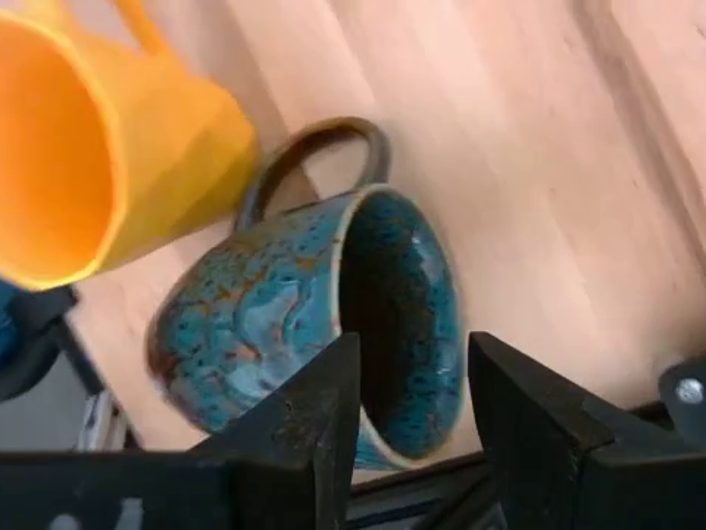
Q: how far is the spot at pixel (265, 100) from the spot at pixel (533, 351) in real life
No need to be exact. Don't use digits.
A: seventeen centimetres
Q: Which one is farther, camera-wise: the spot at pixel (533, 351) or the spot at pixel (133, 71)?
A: the spot at pixel (533, 351)
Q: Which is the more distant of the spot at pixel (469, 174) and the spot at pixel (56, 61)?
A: the spot at pixel (469, 174)
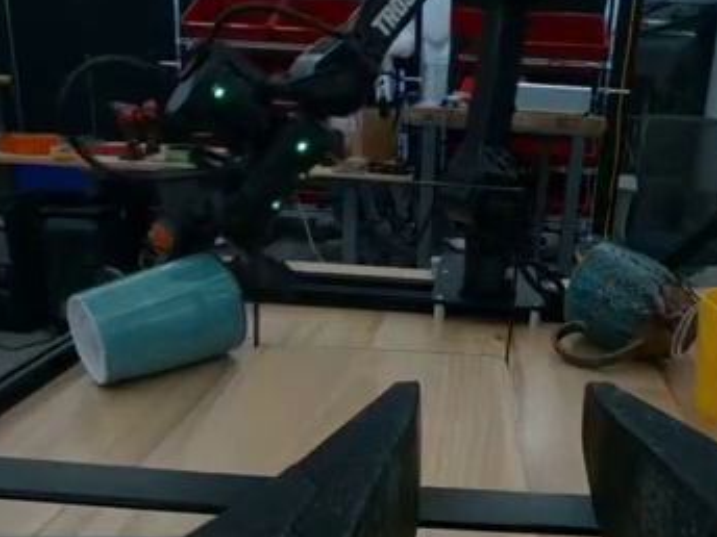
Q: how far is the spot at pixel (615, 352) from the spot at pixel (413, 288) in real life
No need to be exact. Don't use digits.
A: twenty-nine centimetres
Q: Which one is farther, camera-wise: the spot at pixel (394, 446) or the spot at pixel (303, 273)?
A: the spot at pixel (303, 273)
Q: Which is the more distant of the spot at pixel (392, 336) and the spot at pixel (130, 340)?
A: the spot at pixel (392, 336)
